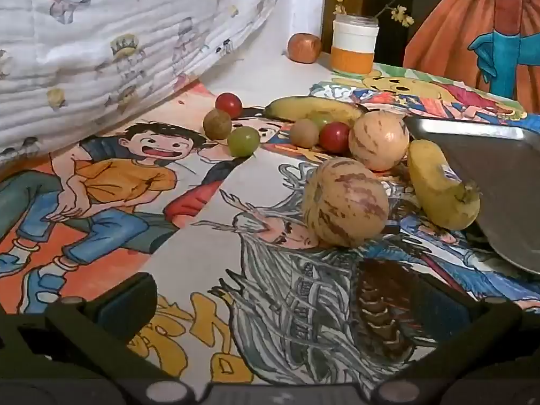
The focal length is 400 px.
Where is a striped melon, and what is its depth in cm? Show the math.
Position in the image: (345, 203)
Endpoints: (342, 247), (349, 158)
Size in the image = √((349 − 342)² + (247 − 158)²) = 89 px
Physical size ≈ 5.1 cm
Distance from the camera = focal length × physical size ÷ size in the image = 400 × 5.1 ÷ 89 = 22.9 cm
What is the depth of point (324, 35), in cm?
78.7
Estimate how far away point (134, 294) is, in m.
0.107
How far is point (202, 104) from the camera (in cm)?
45.2
